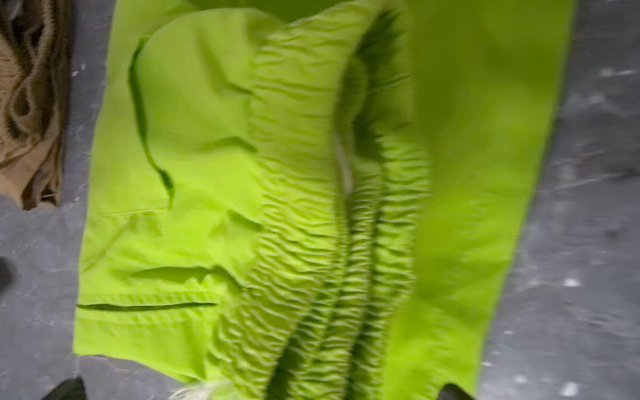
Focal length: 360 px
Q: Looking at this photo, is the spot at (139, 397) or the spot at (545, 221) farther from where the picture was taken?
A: The spot at (139, 397)
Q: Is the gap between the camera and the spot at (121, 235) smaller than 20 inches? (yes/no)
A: Yes
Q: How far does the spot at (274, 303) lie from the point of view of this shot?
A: 6.1 inches
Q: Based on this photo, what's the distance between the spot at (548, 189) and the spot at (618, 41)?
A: 2.4 inches
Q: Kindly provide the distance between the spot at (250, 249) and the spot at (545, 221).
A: 5.6 inches
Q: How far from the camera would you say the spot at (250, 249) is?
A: 7.7 inches
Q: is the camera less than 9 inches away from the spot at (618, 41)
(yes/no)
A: Yes
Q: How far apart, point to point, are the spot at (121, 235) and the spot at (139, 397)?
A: 6.0 inches
